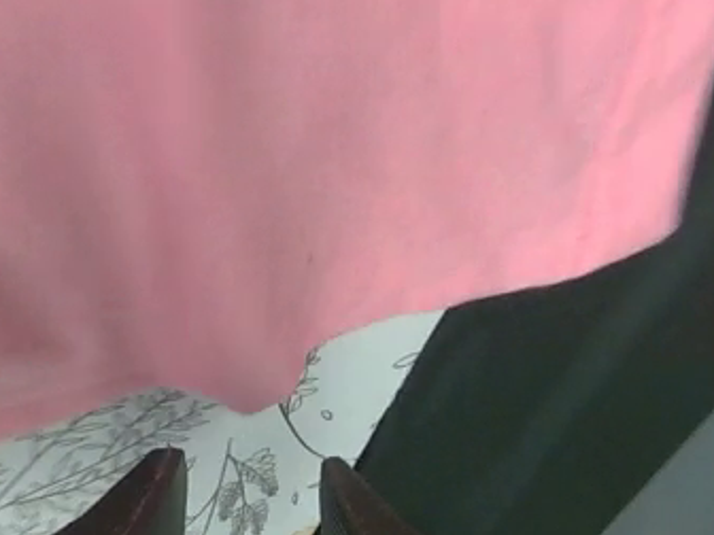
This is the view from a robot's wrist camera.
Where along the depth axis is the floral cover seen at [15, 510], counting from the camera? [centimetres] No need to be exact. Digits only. 16
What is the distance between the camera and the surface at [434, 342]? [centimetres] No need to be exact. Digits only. 19
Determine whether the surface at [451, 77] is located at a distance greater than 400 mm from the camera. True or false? false
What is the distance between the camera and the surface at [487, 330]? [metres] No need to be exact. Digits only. 0.19
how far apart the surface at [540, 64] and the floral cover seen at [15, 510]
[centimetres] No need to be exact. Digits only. 13
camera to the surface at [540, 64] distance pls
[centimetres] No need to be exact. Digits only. 15
